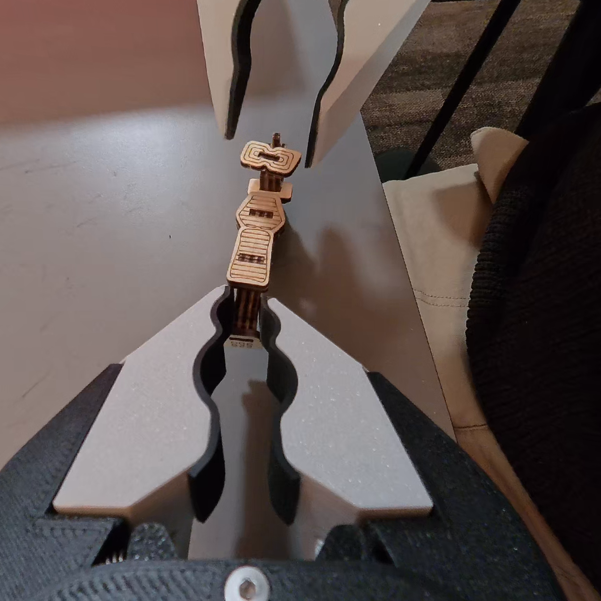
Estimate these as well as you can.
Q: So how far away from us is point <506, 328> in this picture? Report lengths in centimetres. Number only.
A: 22.6
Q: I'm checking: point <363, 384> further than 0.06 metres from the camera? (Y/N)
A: Y
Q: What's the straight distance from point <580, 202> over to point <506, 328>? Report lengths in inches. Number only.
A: 2.8
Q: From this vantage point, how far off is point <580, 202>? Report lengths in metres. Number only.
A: 0.216
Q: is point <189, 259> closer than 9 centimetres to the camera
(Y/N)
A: N
